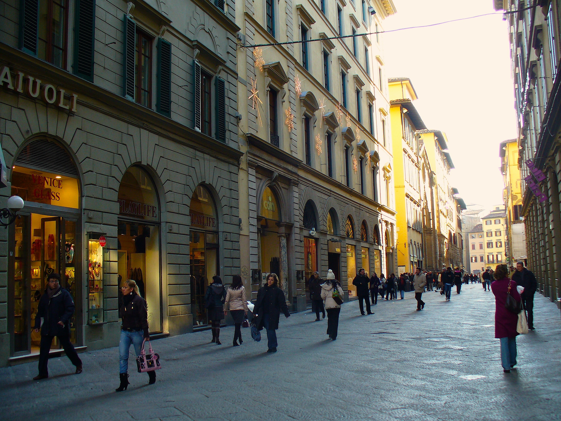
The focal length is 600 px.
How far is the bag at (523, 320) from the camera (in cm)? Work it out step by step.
Edge pixels: (522, 309), (522, 333)
True size ≈ 37.8 cm
Apparent size = 333 - 309 = 24 px
Depth = focal length * true size / apparent size = 600 * 37.8 / 24 = 945.0 cm
